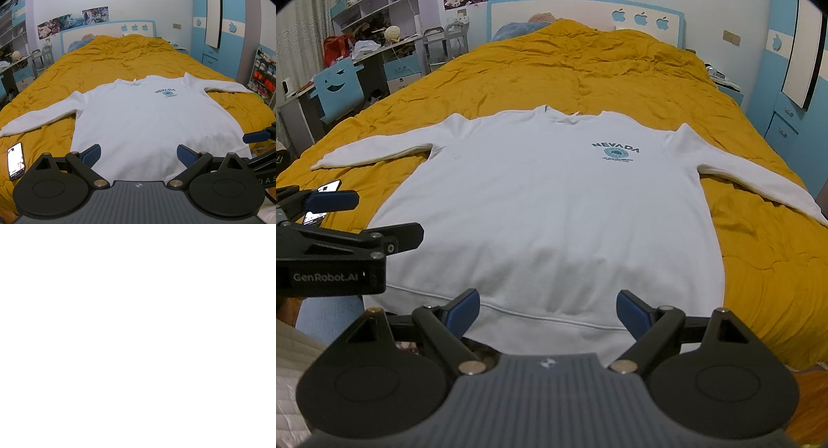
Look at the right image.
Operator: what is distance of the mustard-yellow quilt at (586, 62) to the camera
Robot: around 43.8 inches
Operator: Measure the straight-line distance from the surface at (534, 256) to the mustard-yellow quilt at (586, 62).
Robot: around 49.3 inches
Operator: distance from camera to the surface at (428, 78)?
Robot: around 36.7 inches
